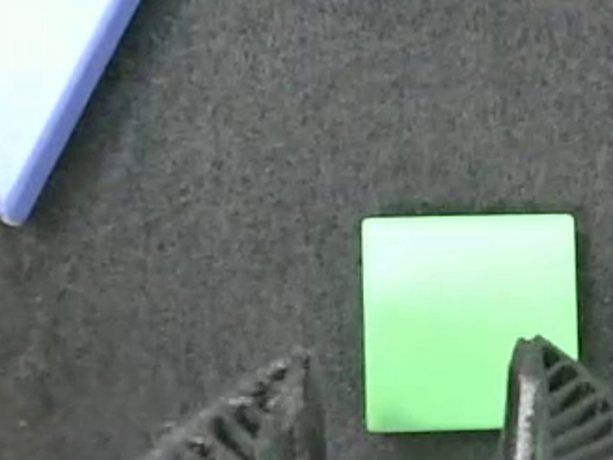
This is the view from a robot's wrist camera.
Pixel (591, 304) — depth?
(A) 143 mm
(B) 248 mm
A
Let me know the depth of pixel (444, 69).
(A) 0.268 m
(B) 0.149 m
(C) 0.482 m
B
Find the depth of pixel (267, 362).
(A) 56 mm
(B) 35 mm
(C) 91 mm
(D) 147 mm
D
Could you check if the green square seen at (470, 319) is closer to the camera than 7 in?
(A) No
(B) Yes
B
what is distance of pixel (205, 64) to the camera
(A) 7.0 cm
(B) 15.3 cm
B
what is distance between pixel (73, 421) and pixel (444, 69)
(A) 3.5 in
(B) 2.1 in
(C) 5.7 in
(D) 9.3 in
A
